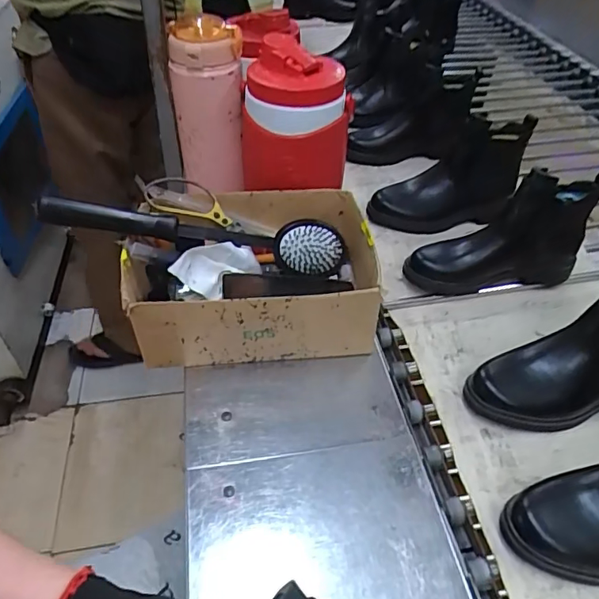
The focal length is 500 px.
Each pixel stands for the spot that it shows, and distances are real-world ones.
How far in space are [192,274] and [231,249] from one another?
0.184 feet

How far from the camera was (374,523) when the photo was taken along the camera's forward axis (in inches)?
17.93

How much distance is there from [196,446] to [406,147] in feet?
2.240

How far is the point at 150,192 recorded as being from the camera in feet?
2.030

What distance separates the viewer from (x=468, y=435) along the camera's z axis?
0.554m

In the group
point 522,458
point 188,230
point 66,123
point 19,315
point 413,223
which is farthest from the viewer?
point 19,315

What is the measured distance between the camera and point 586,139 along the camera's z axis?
1.062 meters

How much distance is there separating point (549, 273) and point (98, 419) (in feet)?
3.811

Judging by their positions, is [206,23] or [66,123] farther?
[66,123]

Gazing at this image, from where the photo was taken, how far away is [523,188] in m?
0.663

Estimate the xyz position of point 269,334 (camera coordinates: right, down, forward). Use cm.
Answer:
(-3.2, 3.8, 54.6)

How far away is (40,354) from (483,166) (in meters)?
1.372

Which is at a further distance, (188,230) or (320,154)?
(320,154)

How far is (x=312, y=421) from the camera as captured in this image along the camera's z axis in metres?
0.529

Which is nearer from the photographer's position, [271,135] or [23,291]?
[271,135]

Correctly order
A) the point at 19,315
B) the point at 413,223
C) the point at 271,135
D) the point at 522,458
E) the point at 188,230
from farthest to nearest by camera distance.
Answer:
the point at 19,315 > the point at 413,223 > the point at 271,135 > the point at 188,230 > the point at 522,458

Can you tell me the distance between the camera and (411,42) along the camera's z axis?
104.1 centimetres

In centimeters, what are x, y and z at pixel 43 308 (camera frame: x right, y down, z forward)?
(-73.9, 2.6, 145.1)

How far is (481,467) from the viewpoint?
530mm

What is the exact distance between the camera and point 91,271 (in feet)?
5.243

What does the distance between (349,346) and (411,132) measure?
20.59 inches

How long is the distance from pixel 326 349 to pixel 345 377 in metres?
0.039

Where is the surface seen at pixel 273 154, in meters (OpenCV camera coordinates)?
(-0.034, -0.193, 0.667)
